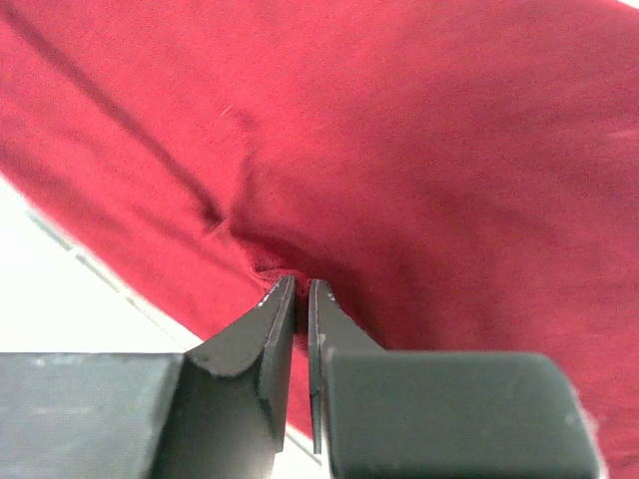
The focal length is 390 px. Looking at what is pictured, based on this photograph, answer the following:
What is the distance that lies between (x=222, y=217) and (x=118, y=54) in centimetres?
9.3

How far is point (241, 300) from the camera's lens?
8.62 inches

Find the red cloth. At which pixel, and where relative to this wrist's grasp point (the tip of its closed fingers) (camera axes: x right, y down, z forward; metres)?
(399,130), offset (0.035, -0.058, -0.008)

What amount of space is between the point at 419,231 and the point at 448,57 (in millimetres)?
62

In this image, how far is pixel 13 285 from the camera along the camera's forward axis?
1.184 feet

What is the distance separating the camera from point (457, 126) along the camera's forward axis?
5.24 inches

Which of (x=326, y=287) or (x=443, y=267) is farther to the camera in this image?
(x=443, y=267)

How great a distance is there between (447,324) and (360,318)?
39 millimetres

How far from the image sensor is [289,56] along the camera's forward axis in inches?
5.79

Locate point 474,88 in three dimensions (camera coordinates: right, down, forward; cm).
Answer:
(5.0, -5.1, 12.6)

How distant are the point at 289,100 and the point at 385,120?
0.04m

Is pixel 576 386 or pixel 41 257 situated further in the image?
pixel 41 257

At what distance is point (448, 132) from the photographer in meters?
0.14

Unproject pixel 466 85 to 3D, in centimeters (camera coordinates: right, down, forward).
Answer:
(4.8, -5.2, 12.7)

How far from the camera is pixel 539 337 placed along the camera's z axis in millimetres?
150

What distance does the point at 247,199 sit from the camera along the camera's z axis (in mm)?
183

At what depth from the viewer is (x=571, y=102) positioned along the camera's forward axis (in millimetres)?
117

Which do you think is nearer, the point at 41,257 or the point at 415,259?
the point at 415,259
